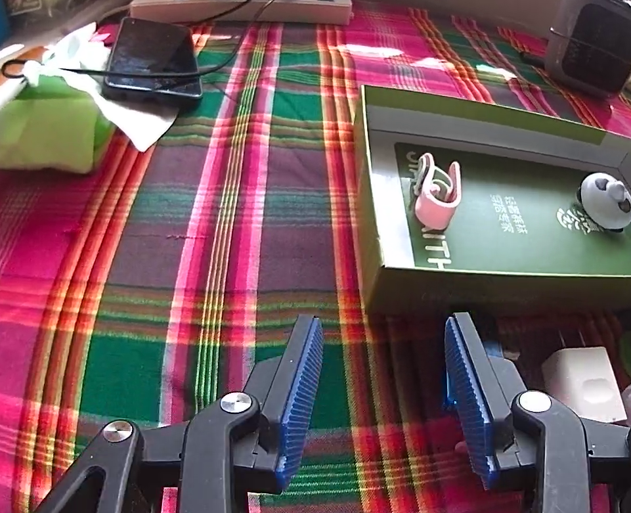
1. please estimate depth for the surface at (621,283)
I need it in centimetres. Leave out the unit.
16.1
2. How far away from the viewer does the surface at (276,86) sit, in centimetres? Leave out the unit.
29.0
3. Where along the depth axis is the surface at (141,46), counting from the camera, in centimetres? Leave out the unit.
28.3
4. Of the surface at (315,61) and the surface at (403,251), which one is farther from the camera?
surface at (315,61)
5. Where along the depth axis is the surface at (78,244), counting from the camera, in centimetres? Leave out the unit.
19.0
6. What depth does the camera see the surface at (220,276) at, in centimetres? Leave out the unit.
18.8
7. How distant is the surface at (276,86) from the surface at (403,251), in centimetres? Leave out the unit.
17.3
